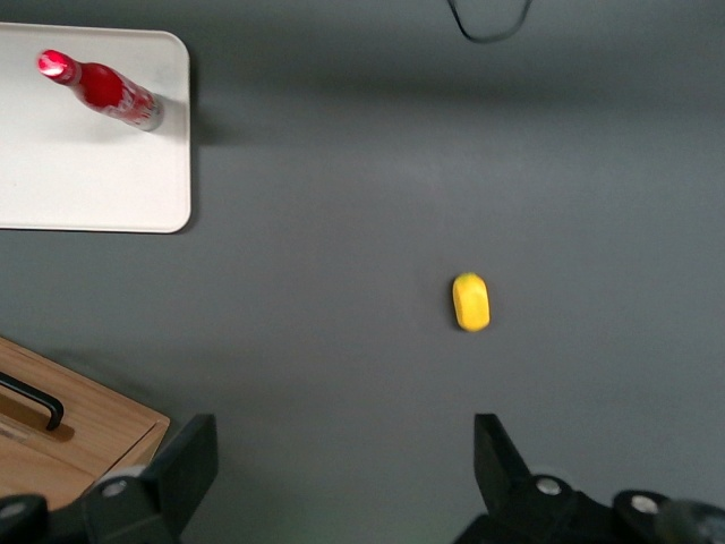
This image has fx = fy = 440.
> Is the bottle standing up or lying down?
It is lying on its side.
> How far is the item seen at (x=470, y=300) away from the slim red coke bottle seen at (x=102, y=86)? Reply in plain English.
Measured in 3D, the distance from the item seen at (x=470, y=300) to the slim red coke bottle seen at (x=102, y=86) is 50.4 cm.
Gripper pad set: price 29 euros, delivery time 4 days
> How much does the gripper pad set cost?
The gripper pad set costs 29 euros.
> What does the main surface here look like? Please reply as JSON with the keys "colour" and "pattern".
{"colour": "grey", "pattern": "plain"}
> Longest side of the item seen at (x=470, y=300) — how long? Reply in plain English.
Lengthwise, the item seen at (x=470, y=300) comes in at around 8.1 cm.
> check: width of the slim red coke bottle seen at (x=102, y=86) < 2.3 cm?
no
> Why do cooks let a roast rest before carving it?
Resting helps the meat hold on to its juices when it is cut.
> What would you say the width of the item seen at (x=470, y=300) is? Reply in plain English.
To fit around the item seen at (x=470, y=300), the fingers should spread 4.6 cm.
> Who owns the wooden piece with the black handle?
The photo can't tell me that.
